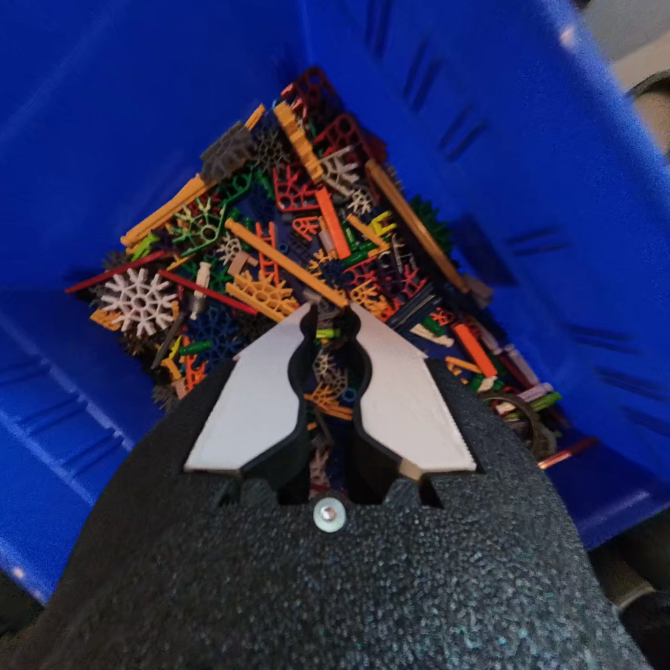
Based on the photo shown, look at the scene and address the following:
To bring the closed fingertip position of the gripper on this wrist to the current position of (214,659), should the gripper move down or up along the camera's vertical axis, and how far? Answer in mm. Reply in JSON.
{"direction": "down", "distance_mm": 58}

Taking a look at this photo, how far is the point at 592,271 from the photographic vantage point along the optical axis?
0.09m

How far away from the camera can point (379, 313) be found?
0.16 m

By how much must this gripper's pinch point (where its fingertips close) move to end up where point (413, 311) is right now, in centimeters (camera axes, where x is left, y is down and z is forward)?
(-4.5, 0.2, 0.9)

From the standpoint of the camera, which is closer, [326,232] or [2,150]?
[2,150]

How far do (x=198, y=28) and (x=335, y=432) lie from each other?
0.642ft

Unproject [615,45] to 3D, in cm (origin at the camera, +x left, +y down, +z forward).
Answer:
(-14.5, -14.9, 14.5)

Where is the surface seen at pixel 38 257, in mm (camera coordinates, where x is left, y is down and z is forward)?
(139, -36, 132)

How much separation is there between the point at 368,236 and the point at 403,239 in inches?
0.80

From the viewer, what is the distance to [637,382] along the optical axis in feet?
0.36

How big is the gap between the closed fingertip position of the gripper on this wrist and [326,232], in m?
0.04

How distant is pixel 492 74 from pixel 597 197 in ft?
0.14

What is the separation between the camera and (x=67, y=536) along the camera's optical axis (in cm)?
10.1

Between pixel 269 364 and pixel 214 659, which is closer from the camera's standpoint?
pixel 214 659

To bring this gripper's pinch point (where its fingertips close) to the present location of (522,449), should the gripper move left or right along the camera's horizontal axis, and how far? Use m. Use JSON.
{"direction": "right", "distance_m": 0.044}

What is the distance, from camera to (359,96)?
0.13 meters

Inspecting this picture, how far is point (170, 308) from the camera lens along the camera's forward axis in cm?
16.9

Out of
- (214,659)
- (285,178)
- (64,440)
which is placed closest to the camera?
(214,659)

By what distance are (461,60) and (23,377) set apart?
199 millimetres

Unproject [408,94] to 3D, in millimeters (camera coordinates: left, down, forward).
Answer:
(-27, -90, 105)

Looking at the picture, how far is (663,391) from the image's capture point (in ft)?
0.34

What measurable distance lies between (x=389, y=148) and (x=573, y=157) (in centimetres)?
8.5

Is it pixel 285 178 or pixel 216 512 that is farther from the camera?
pixel 285 178

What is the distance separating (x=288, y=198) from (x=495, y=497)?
0.16 m

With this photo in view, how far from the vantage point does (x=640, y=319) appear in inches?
3.56

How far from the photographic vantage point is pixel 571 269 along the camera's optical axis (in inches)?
3.89

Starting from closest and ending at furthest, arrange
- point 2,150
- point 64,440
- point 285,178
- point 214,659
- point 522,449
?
point 214,659, point 522,449, point 2,150, point 64,440, point 285,178
